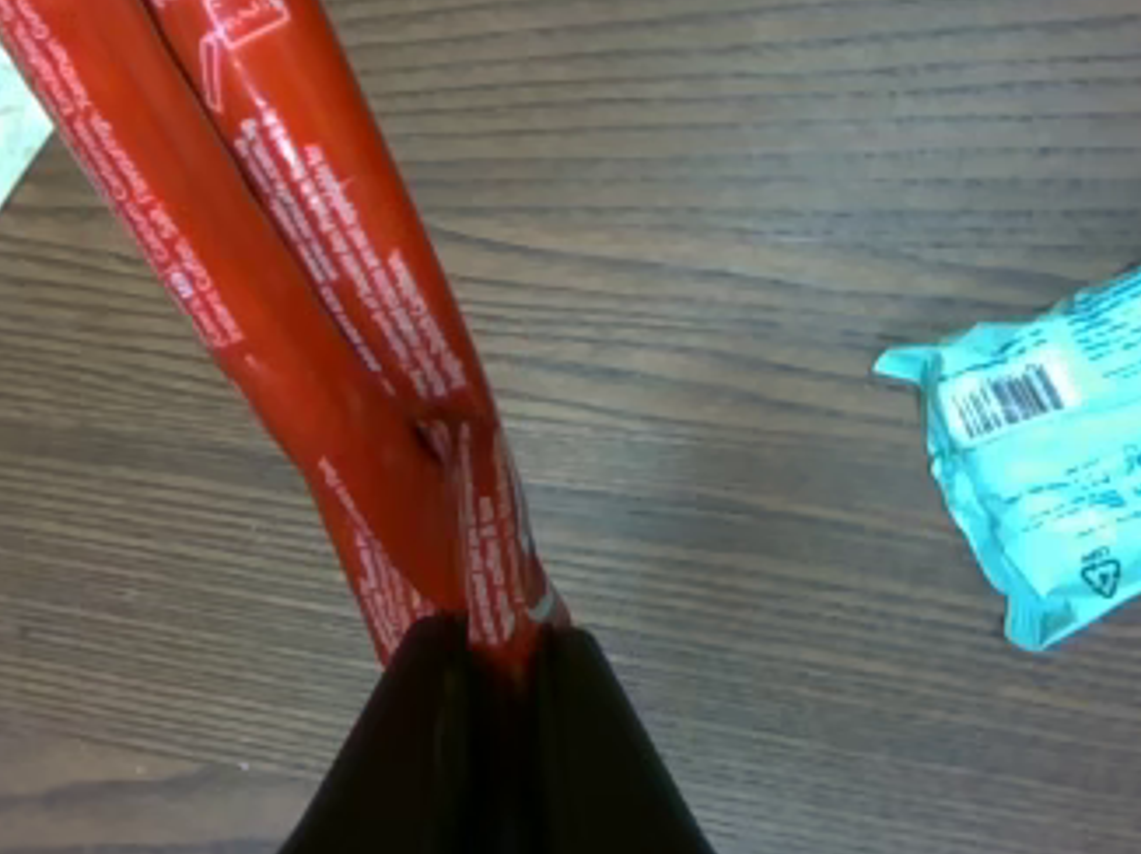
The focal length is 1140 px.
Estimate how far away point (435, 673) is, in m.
0.08
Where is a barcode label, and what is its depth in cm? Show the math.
Pixel: (999, 397)
Edge pixels: (946, 414), (1062, 375)
Size in the image = sqrt((1062 - 946)^2 + (414 - 375)^2) = 122 px
True size: about 2.8 cm
Depth = focal length * true size / size in the image = 1140 * 2.8 / 122 = 26.2 cm
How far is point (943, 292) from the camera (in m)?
0.30
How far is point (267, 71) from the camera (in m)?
0.08
